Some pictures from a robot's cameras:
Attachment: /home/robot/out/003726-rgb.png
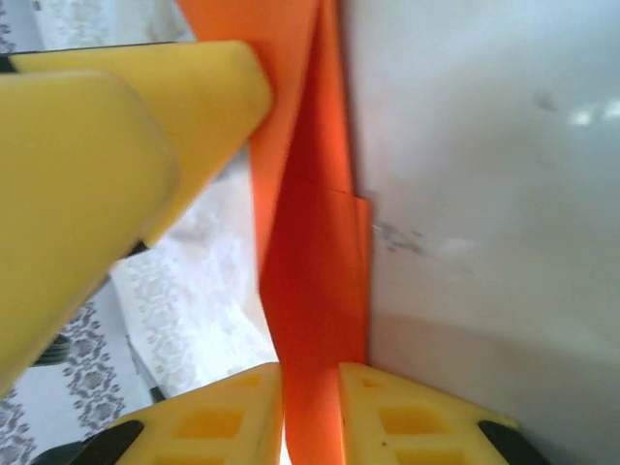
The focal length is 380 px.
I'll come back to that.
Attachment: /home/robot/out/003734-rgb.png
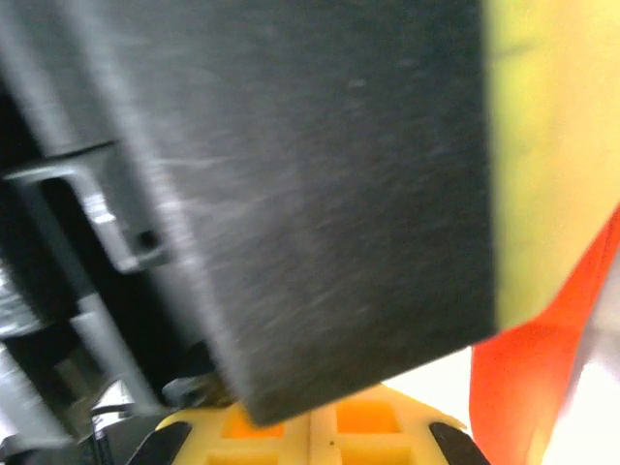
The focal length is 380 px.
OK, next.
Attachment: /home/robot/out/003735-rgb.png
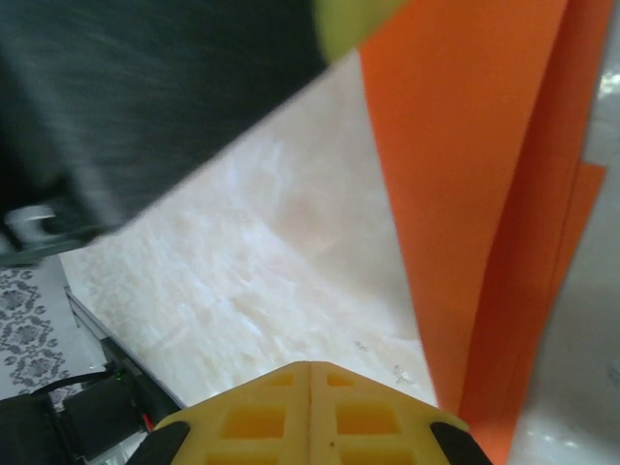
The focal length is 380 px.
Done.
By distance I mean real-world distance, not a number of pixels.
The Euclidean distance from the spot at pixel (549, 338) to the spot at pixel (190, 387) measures 10 inches.
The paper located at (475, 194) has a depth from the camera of 3 inches.
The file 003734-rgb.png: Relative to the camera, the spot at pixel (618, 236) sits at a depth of 3 inches.
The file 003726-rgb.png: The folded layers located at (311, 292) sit 4 inches from the camera.
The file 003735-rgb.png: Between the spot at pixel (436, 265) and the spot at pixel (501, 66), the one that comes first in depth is the spot at pixel (501, 66).
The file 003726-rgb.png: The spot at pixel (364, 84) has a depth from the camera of 3 inches.
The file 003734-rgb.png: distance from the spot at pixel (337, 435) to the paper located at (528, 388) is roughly 3 inches
